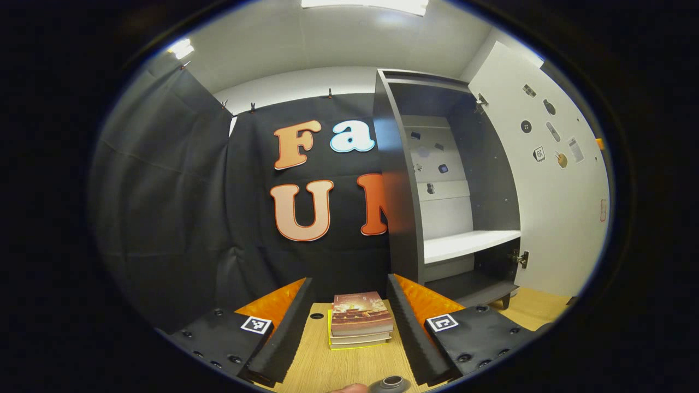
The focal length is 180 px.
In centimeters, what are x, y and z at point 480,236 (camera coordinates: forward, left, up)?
(41.4, -40.8, -14.0)

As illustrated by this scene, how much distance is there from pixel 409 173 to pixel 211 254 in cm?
85.5

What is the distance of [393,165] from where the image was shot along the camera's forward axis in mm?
481

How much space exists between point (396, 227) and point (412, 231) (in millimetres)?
152

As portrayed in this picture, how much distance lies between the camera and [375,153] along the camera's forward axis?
0.800 m

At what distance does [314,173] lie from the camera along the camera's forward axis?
0.803 m

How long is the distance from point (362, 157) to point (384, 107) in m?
0.347

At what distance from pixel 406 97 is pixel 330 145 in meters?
0.448

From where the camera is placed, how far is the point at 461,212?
59.1 centimetres

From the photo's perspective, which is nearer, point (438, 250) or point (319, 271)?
point (438, 250)

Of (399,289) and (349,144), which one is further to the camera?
(349,144)

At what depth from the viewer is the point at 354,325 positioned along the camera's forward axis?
13.89 inches

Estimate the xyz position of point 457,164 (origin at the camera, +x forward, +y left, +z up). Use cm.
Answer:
(62.6, -45.9, 15.5)

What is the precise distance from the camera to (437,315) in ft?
0.227

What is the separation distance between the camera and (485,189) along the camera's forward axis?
0.496 meters

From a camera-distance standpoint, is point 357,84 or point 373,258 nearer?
point 373,258

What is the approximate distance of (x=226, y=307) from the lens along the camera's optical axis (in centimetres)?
49.3

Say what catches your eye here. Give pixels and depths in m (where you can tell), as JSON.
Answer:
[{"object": "wooden table", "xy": [327, 366]}, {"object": "grey cabinet", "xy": [401, 191], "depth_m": 0.430}]
